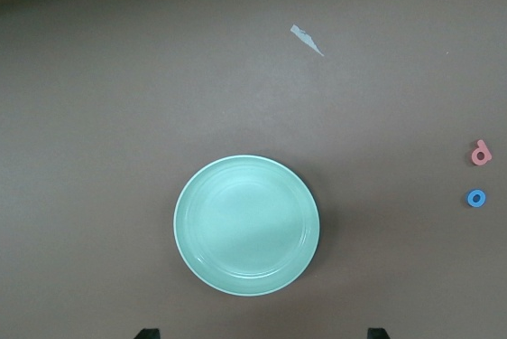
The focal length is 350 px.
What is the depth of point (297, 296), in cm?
52.2
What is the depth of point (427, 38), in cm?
44.9
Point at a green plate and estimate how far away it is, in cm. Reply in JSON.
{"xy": [246, 224], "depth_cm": 49.5}
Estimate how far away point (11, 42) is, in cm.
45.2
